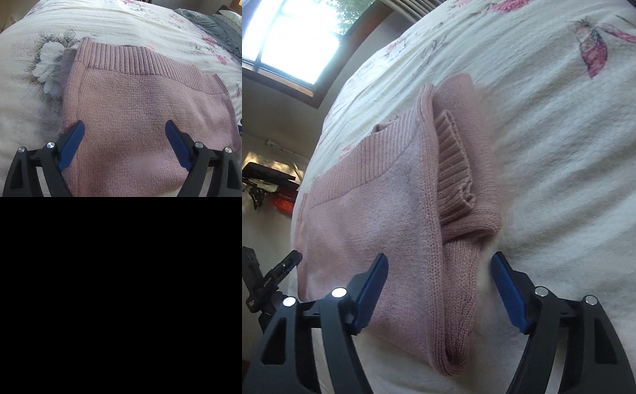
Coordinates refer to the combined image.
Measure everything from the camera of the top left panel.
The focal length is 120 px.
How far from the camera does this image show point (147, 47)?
0.270 m

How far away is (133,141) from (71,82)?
0.109m

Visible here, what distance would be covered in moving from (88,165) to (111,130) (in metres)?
0.052

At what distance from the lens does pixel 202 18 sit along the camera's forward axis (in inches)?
25.59

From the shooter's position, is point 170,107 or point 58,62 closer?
point 170,107

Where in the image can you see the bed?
(11, 119)

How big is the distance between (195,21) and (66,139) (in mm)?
1157

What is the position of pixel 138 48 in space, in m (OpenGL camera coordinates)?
(0.034, 0.097, -0.209)

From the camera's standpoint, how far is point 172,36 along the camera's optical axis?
381mm

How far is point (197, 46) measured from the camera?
1.276 feet

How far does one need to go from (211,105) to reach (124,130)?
232 mm

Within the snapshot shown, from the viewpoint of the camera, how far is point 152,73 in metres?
0.185

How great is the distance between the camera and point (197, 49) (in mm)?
372

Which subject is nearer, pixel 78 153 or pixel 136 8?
pixel 78 153

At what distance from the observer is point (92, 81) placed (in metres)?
0.159

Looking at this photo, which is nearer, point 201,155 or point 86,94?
point 201,155

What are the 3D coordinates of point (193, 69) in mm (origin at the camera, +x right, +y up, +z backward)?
(190, 73, -253)

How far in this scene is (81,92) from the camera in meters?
0.146
